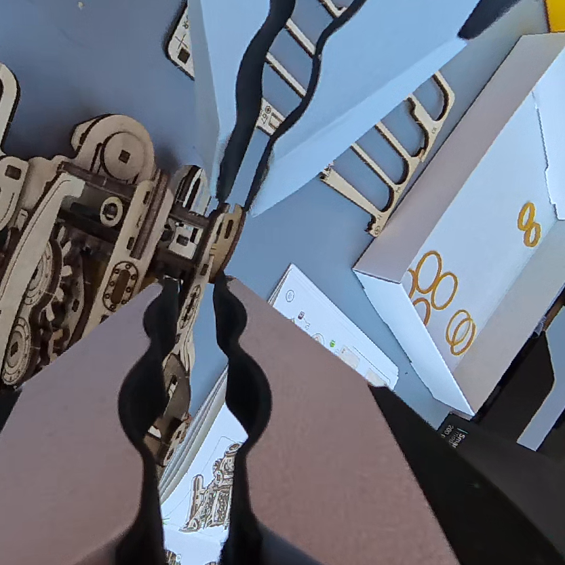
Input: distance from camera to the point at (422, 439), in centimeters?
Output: Approximately 8.7 centimeters.
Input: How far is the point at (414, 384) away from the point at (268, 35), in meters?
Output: Approximately 0.328 meters.
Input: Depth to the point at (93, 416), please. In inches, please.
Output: Approximately 3.3 inches.
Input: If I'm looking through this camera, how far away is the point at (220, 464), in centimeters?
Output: Approximately 27.3 centimeters.
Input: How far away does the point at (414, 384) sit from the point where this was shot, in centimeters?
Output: Approximately 41.3 centimeters.
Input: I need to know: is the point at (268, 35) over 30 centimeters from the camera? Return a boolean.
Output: False
